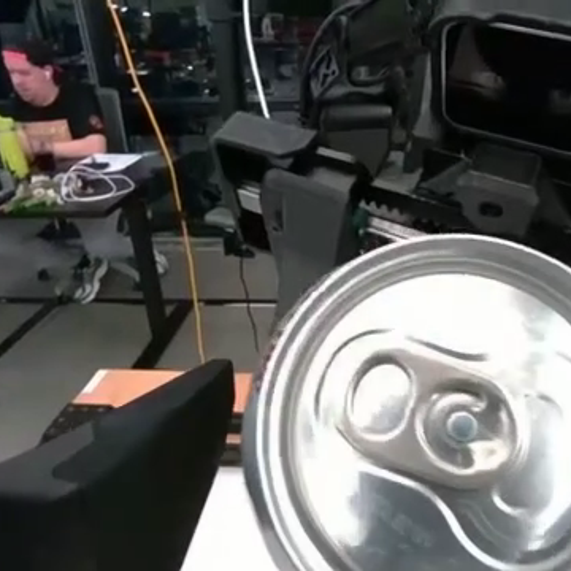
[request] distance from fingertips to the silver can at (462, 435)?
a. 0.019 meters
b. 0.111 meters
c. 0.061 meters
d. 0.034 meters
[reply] d
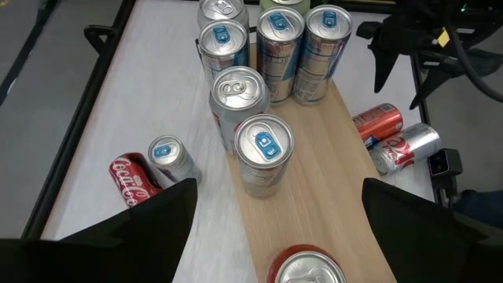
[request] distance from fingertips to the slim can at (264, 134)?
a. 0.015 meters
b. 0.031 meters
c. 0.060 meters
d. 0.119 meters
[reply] d
